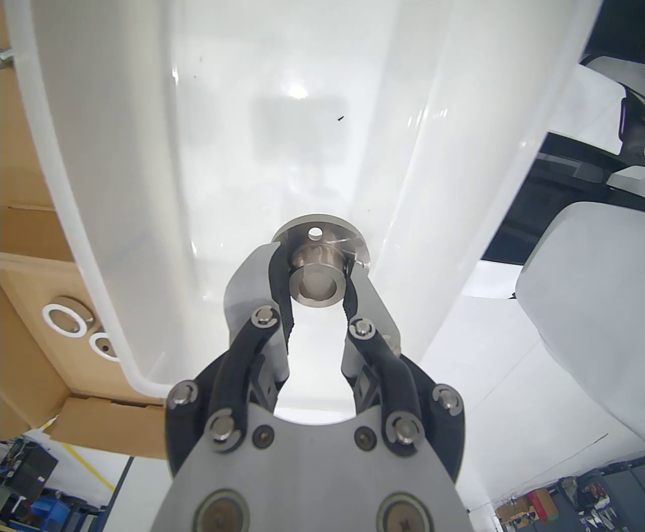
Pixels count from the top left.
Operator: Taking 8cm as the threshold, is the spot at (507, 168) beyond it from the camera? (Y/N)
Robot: Y
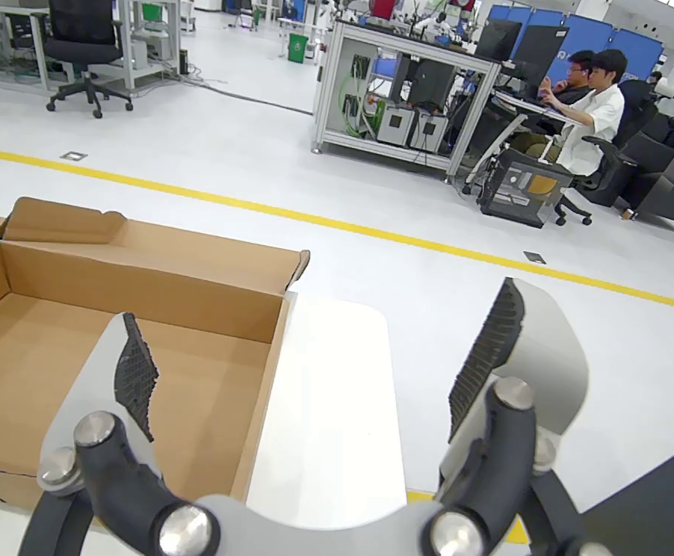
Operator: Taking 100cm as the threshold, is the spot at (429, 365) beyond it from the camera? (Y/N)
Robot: Y
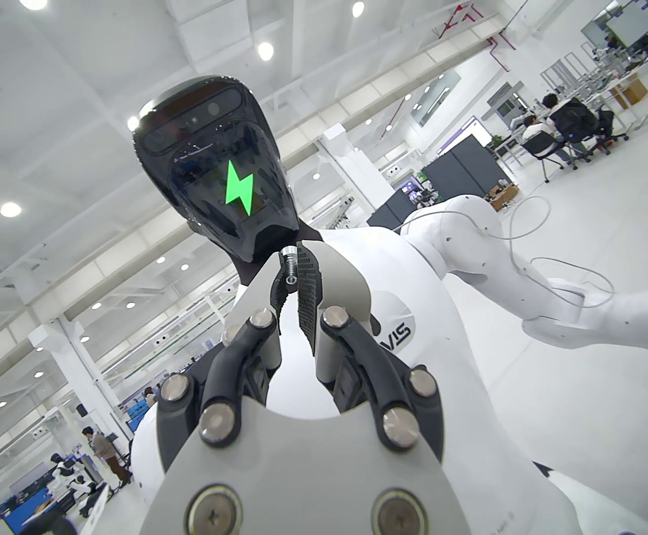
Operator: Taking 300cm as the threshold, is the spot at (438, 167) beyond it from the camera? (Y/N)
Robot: Y
